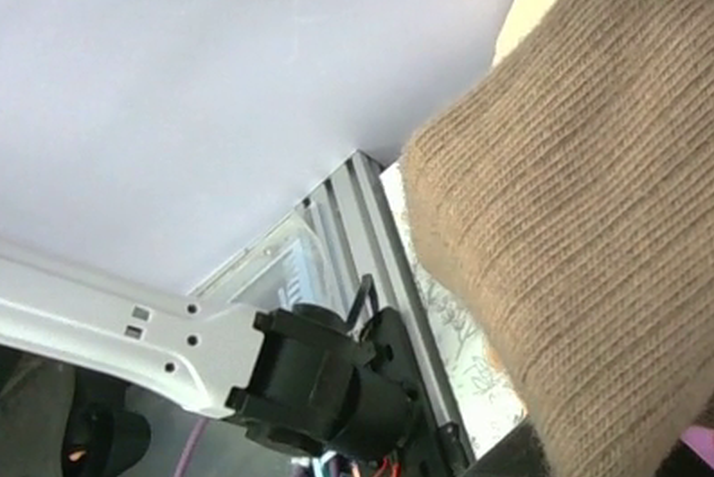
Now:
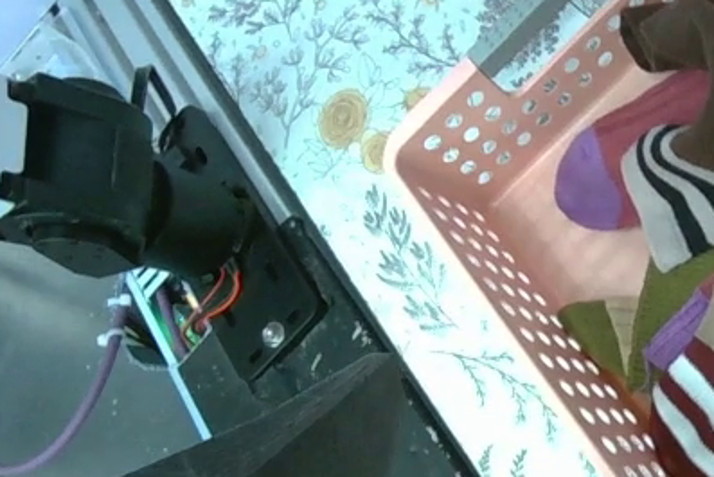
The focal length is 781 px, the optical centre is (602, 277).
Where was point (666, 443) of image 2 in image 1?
out of view
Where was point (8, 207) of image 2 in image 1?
[230, 412]
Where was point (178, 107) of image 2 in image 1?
[381, 306]
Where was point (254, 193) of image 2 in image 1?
[424, 395]
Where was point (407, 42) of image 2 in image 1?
hidden
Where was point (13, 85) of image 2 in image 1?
[259, 317]
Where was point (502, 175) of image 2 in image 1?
hidden
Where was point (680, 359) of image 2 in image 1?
out of view
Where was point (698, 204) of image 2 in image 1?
out of view
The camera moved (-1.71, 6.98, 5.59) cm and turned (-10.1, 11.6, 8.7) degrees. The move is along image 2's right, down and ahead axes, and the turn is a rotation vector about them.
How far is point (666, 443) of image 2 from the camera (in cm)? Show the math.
Match in image 1: out of view, so can't triangulate
Depth: about 33.7 cm
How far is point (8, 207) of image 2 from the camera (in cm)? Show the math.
Match in image 1: (230, 412)
Lens distortion: too large to triangulate
Depth: about 35.1 cm
